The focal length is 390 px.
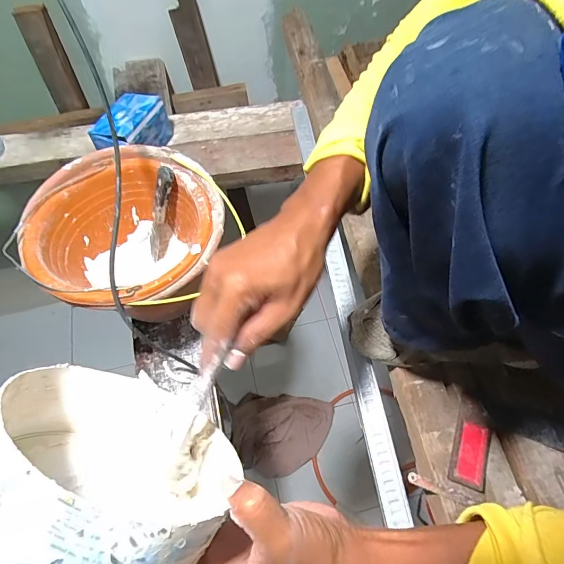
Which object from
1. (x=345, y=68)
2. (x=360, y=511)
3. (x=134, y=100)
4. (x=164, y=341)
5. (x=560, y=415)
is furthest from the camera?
(x=360, y=511)

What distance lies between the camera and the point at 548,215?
0.208 metres

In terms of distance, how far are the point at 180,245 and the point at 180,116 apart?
33.7 cm

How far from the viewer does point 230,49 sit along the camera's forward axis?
106.6 centimetres

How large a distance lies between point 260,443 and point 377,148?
61.05 inches

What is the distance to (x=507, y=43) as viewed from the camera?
17.8 cm

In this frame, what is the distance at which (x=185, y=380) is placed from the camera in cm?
64.8

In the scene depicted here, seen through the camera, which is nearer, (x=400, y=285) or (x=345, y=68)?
(x=400, y=285)

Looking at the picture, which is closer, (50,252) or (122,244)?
(50,252)

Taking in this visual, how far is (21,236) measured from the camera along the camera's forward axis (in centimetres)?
55.3

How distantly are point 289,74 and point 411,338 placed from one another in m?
0.995

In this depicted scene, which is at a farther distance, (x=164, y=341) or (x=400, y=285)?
(x=164, y=341)

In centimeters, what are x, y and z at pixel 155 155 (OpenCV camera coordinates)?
(-20.2, -20.3, 61.8)

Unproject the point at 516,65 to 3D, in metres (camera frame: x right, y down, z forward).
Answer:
(0.106, -0.098, 0.175)

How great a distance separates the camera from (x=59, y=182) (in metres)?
0.606

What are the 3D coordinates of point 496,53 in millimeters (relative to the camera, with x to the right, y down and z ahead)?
(99, -106, 179)

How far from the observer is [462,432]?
522 mm

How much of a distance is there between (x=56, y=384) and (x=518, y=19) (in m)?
0.392

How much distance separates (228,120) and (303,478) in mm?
1418

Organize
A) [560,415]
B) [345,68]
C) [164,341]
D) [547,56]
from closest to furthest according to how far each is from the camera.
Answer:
[547,56] < [560,415] < [164,341] < [345,68]

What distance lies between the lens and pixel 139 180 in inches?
24.96

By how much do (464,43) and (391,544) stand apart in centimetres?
32.0

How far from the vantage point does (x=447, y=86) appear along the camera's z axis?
0.189 m
